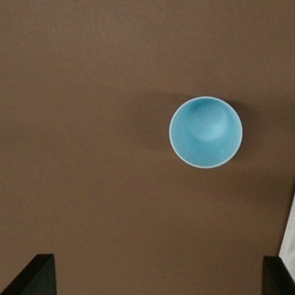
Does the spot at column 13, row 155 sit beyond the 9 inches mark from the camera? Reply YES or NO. YES.
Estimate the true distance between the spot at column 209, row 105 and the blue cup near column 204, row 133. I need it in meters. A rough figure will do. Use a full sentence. The spot at column 209, row 105 and the blue cup near column 204, row 133 are 0.04 meters apart.
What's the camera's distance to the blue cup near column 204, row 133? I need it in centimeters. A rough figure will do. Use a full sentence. The blue cup near column 204, row 133 is at a depth of 43 centimeters.
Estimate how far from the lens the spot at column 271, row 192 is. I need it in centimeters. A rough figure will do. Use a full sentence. Seen from the camera, the spot at column 271, row 192 lies at a depth of 45 centimeters.
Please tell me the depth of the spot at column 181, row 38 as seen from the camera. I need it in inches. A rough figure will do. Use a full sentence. The spot at column 181, row 38 has a depth from the camera of 17 inches.
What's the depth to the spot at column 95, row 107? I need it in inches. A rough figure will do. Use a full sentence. The distance from the camera to the spot at column 95, row 107 is 18 inches.
